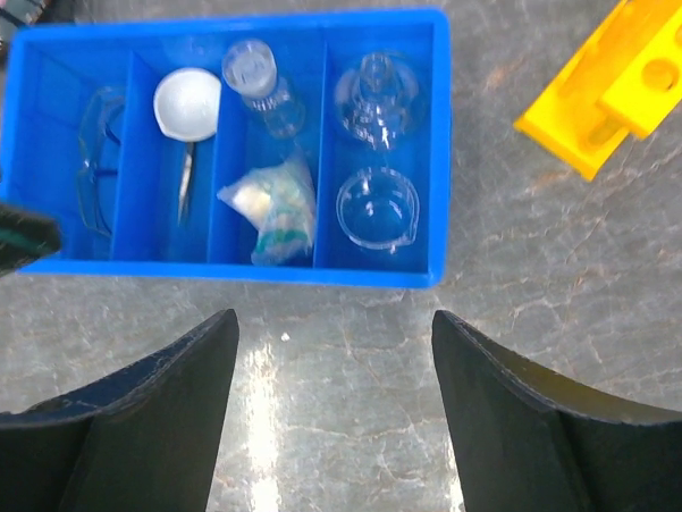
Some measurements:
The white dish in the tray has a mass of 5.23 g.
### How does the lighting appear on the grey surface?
The surface is well lit, with a bright glare reflecting off it near the bottom.

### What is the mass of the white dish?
5.23 g

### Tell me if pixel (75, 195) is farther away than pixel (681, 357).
yes

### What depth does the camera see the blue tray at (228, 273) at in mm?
Depth: 309 millimeters.

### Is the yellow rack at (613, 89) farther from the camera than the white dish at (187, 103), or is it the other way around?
That's the white dish.

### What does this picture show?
A blue compartmented tray holding glassware, a white dish and a plastic bag sits on a grey marbled surface, with a yellow plastic object to the right and dark gripper fingers in the foreground.

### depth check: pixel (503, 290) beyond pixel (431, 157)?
yes

